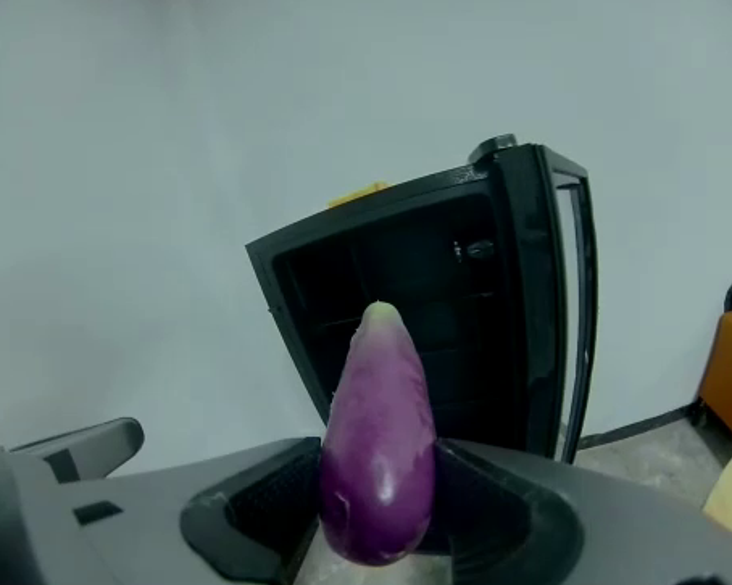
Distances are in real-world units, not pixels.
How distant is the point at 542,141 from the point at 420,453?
0.685 meters

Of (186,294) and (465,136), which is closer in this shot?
(465,136)

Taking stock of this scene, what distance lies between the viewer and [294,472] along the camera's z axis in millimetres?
64

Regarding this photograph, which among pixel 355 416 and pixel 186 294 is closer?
pixel 355 416

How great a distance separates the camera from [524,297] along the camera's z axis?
222mm

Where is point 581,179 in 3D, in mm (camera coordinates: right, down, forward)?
(404, -229, 355)

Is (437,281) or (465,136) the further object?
(465,136)

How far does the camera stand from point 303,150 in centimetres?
60.1

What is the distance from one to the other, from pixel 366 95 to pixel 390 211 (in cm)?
46.5

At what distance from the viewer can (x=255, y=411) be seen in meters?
0.871

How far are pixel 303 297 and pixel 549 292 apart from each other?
343 mm

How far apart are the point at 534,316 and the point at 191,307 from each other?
987mm

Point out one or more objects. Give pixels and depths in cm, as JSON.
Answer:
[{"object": "purple eggplant", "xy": [378, 426], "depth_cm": 8.1}]

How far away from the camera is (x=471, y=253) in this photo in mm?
314

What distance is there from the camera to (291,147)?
1.984 feet

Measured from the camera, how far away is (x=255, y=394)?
2.753 feet

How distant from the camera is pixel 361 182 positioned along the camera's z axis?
0.598 metres

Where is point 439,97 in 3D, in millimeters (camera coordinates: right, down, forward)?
(164, -463, 487)
